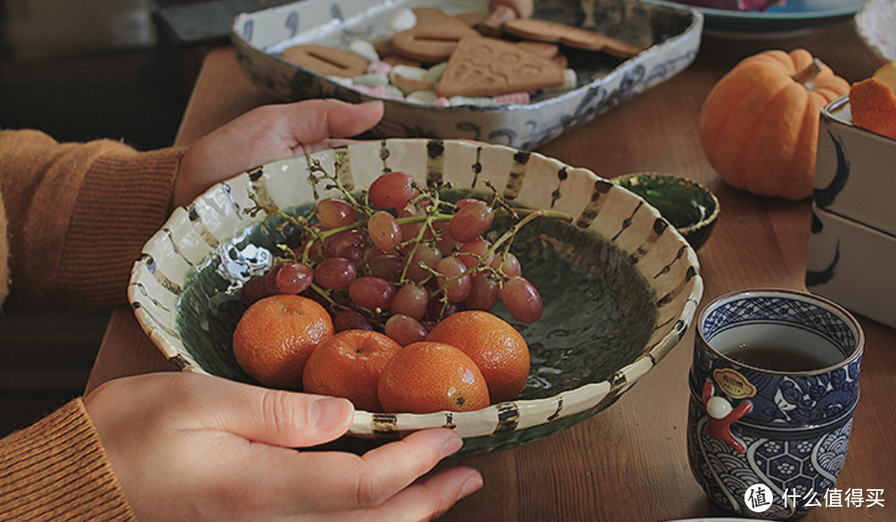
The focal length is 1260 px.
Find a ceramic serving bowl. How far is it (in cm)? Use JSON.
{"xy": [568, 265], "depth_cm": 67.0}
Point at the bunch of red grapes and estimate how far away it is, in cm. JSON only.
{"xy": [400, 260], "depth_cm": 63.7}
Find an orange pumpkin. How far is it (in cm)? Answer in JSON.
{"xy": [768, 123], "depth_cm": 78.2}
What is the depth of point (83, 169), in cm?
77.1
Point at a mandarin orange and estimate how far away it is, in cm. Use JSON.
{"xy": [431, 380], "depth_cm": 54.5}
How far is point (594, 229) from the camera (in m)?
0.664
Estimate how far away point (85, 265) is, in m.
0.750
